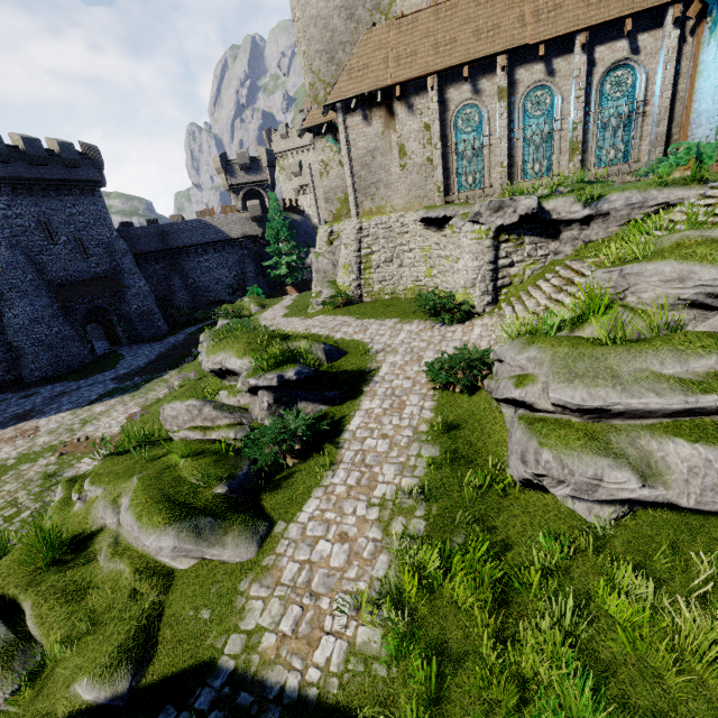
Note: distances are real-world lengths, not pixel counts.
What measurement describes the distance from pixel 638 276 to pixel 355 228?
616 inches

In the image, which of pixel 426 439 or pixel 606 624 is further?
pixel 426 439

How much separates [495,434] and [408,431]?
1951 mm

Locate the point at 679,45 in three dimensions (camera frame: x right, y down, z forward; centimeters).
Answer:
(1245, -1219, 1395)

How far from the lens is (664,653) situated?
4.13 m

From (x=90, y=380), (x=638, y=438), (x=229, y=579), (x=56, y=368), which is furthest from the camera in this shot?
(x=56, y=368)

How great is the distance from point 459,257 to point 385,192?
7.43 metres

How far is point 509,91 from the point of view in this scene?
1617 centimetres

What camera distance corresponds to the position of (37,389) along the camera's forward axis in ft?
83.2

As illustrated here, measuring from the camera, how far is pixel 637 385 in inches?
209

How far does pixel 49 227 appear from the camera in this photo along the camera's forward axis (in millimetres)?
28625

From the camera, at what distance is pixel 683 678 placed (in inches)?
152

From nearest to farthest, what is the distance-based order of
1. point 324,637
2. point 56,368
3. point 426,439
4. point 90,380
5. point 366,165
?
point 324,637, point 426,439, point 366,165, point 90,380, point 56,368

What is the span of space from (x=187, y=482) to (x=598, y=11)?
71.3ft

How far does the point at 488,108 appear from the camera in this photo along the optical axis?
54.6 feet

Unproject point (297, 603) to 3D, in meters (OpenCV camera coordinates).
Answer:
(-0.91, 3.65, 5.36)

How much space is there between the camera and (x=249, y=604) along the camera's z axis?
547 centimetres

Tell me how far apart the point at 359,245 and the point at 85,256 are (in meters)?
26.2

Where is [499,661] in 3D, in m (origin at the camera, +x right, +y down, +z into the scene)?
(1.68, 3.60, 4.28)

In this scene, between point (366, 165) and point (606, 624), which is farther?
point (366, 165)

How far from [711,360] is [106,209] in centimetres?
4188

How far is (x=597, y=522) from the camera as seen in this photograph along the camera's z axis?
5.77 meters

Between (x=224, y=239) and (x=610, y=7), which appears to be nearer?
(x=610, y=7)
